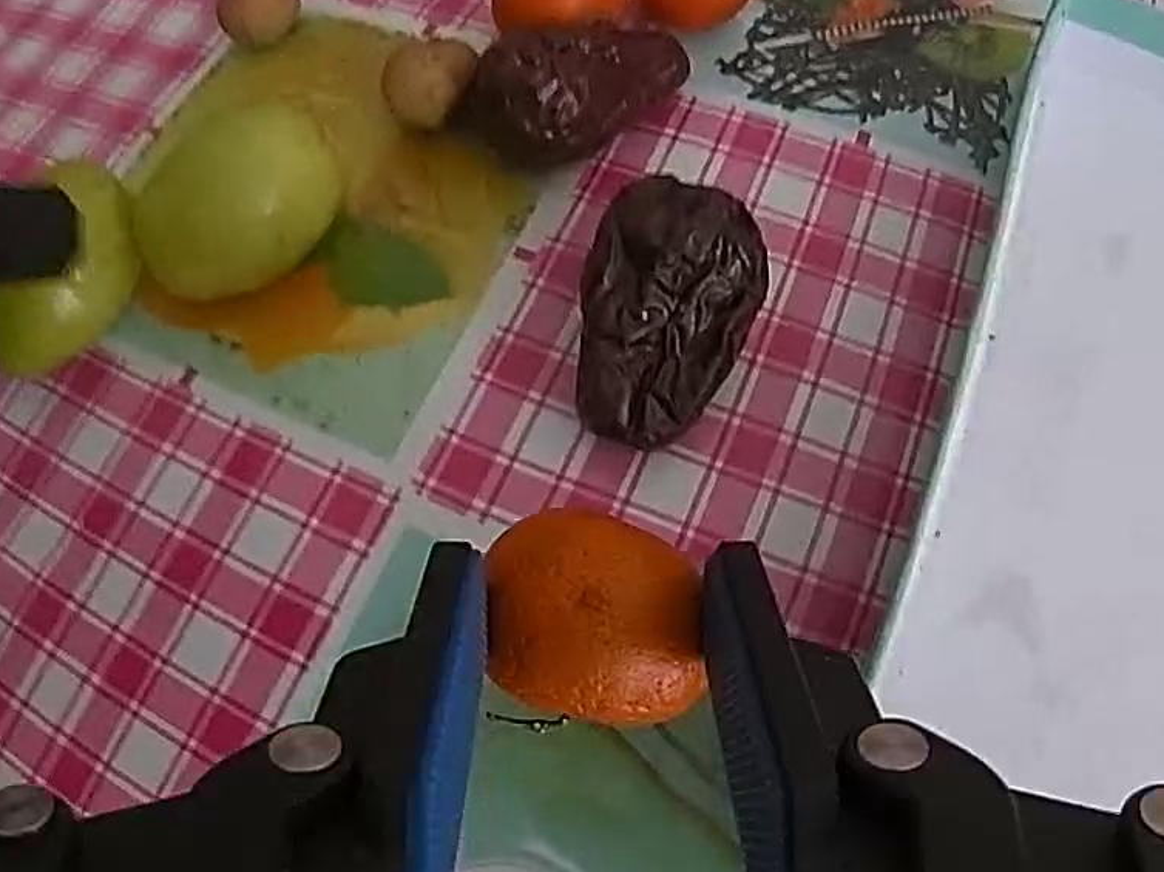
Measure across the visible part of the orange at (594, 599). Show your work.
Physical size ≈ 2.7 cm
Opposite edges: (593, 512), (597, 720)
Apparent size = √((597 − 593)² + (720 − 512)²) = 208 px
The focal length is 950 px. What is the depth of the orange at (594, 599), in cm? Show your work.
Distance from the camera = focal length × physical size / apparent size = 950 × 2.7 / 208 = 12.3 cm
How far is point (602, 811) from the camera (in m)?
0.16
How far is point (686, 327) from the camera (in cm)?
18.3
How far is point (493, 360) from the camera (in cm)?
20.5
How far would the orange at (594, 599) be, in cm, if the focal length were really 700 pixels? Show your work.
Distance from the camera = focal length × physical size / apparent size = 700 × 2.7 / 208 = 9.1 cm
